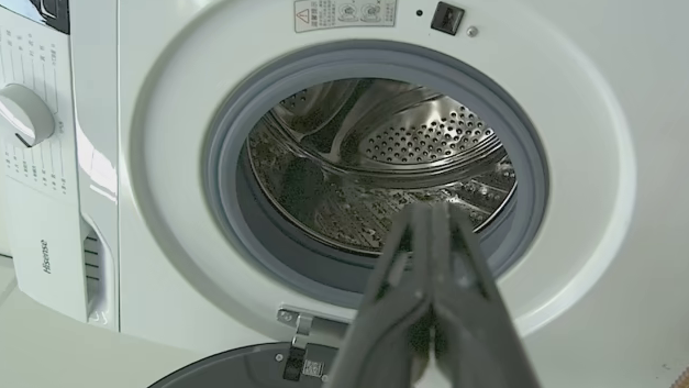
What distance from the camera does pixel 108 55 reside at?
1.541 feet

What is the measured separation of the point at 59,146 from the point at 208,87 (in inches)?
6.53

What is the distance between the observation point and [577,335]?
24.44 inches

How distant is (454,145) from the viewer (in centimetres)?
94.4

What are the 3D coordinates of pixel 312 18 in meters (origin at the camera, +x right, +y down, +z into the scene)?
(-0.025, -0.139, 0.438)

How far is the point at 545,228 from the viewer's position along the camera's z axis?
54.2 centimetres

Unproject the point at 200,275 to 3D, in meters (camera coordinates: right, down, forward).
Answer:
(-0.162, 0.092, 0.650)

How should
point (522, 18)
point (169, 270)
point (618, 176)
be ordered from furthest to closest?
point (169, 270), point (618, 176), point (522, 18)

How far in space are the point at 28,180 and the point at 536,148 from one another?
19.72 inches

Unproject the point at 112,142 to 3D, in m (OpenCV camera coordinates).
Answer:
(-0.210, -0.047, 0.530)

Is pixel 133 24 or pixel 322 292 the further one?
pixel 322 292

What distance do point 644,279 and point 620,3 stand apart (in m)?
0.32

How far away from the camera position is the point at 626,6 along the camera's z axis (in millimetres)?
373

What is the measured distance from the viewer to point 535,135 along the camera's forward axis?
479 millimetres

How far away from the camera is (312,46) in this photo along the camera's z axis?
17.98 inches

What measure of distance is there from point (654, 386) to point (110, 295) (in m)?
0.69

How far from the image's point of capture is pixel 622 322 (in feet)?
1.96

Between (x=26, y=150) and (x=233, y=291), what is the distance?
25.7 cm

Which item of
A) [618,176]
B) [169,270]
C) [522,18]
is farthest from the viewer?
[169,270]

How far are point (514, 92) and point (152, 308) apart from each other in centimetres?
48.7

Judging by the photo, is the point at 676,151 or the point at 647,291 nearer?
the point at 676,151

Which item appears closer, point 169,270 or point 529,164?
point 529,164

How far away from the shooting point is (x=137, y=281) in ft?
2.13
